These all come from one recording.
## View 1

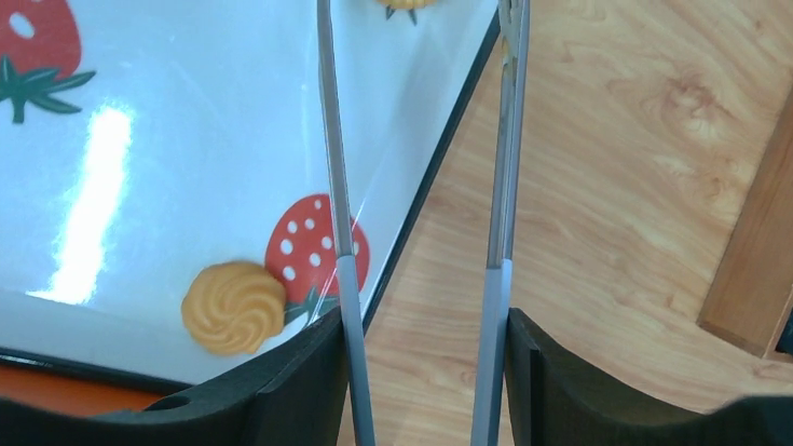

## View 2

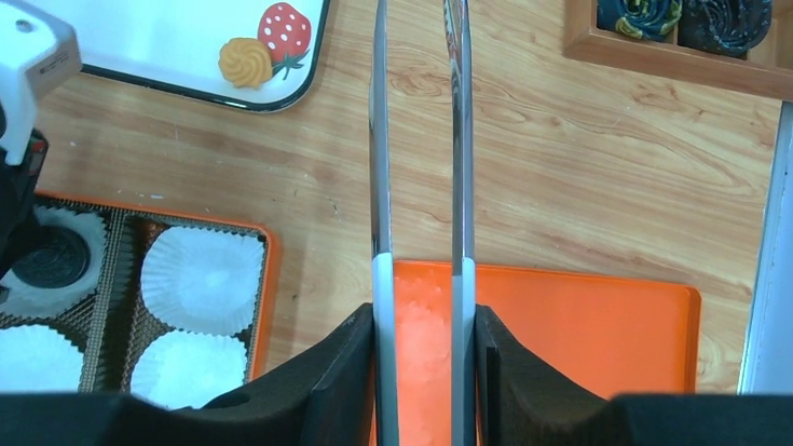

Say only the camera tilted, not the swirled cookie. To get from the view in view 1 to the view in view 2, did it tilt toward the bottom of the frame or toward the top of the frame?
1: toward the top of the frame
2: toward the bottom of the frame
2
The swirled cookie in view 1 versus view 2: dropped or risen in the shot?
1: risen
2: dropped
2
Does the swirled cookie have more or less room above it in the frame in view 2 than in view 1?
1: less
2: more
1
